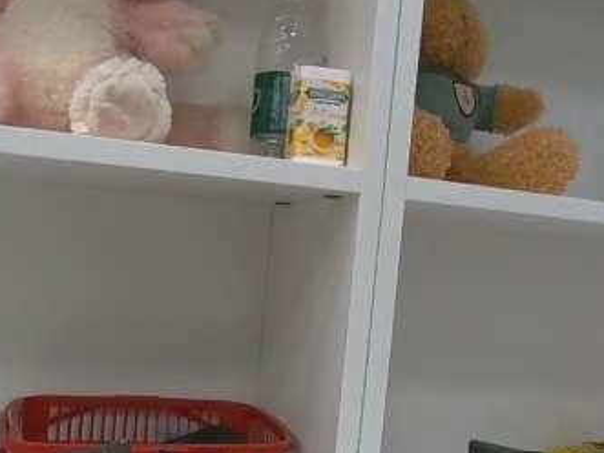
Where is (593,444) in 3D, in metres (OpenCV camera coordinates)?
(0.350, 0.262, 0.851)

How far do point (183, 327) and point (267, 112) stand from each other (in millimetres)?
252

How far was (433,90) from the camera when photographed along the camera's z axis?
0.730 metres

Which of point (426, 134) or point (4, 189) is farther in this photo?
point (4, 189)

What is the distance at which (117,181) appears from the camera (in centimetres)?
62.0

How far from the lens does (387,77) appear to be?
55.9 centimetres

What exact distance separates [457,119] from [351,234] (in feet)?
0.792

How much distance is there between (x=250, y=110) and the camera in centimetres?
71.3

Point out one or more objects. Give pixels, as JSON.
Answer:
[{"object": "red basket", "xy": [146, 437]}]

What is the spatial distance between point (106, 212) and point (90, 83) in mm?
229

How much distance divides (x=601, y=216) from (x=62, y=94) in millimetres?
456

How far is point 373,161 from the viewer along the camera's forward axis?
0.554 meters

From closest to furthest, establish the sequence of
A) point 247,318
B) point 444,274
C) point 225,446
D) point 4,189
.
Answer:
point 225,446
point 4,189
point 247,318
point 444,274

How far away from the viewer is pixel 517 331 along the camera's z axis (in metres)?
0.870

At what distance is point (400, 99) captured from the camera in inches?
22.13

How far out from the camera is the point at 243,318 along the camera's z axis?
763 millimetres

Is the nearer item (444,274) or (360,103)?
(360,103)

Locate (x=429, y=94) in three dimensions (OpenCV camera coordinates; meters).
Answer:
(0.125, -0.129, 0.728)
